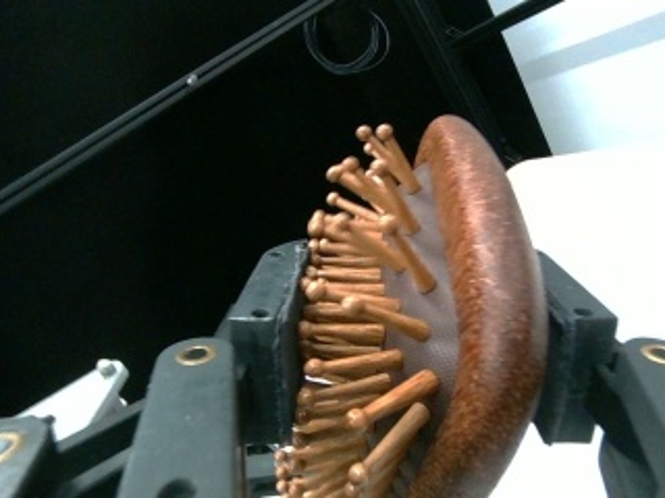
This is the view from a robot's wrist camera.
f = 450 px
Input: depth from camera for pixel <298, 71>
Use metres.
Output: About 1.364 m.
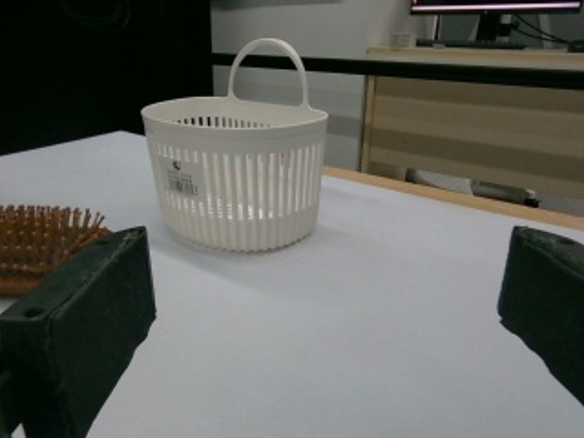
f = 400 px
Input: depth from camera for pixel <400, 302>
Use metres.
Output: About 0.258 m.
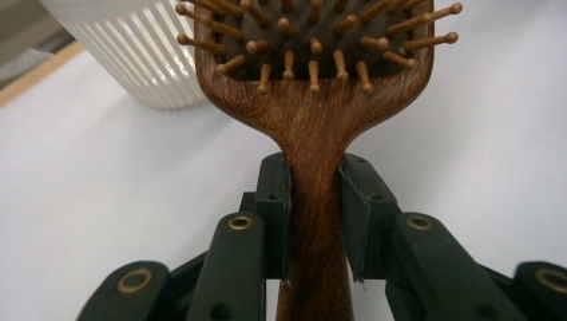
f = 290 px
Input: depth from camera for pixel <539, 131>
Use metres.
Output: About 0.162 m.
